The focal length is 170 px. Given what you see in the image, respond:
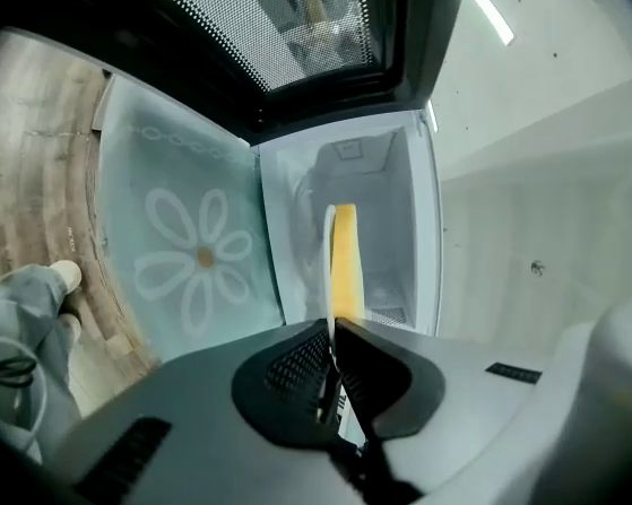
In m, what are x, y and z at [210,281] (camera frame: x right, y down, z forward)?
(-0.113, 0.033, 0.169)

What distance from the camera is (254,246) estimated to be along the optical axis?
0.24 m

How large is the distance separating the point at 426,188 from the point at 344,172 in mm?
271

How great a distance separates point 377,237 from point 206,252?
14.66 inches

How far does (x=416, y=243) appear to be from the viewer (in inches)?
6.97

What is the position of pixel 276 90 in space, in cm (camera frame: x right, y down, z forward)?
(-4.0, -15.0, 11.9)

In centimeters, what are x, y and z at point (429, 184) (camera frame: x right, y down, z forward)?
(12.5, -7.4, 15.7)

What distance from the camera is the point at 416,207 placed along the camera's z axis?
0.550 feet

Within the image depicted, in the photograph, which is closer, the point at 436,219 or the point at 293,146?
the point at 436,219

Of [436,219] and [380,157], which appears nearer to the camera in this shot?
[436,219]

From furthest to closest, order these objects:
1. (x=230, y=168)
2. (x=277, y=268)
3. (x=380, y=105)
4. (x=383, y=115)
1. (x=277, y=268)
2. (x=230, y=168)
3. (x=383, y=115)
4. (x=380, y=105)

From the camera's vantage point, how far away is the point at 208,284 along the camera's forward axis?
6.55 inches

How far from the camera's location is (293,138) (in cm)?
18.7

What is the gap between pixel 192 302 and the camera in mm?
148

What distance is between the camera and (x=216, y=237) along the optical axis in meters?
0.18

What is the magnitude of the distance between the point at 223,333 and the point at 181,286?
0.07 meters

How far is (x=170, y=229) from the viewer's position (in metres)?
0.13

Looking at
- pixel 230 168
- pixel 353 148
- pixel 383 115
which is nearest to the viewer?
pixel 383 115

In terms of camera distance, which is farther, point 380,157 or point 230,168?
point 380,157

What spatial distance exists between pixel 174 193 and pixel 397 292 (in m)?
0.40

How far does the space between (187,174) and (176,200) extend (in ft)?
0.10

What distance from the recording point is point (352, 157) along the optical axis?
1.087ft

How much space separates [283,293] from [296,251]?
0.215ft
